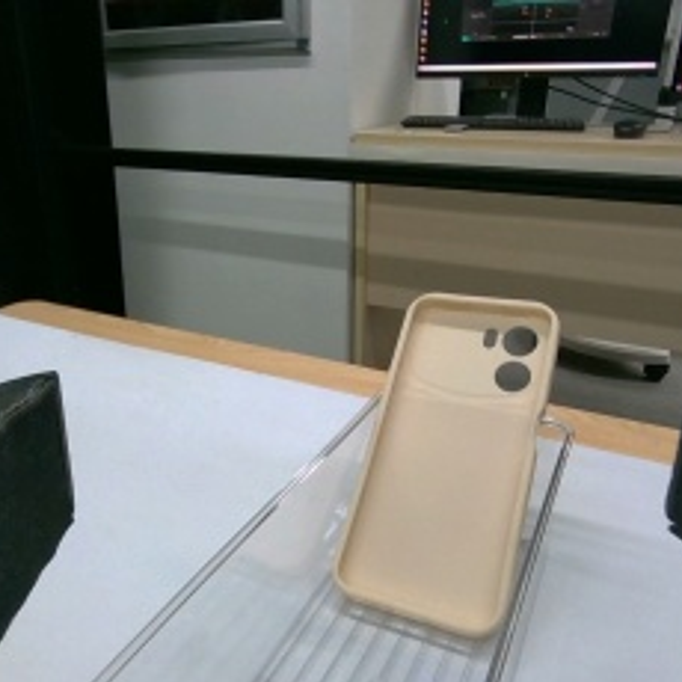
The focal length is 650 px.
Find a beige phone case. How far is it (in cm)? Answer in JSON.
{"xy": [428, 555], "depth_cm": 29.5}
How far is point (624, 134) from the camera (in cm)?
131.9
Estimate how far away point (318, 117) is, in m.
1.479
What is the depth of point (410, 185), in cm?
114.9
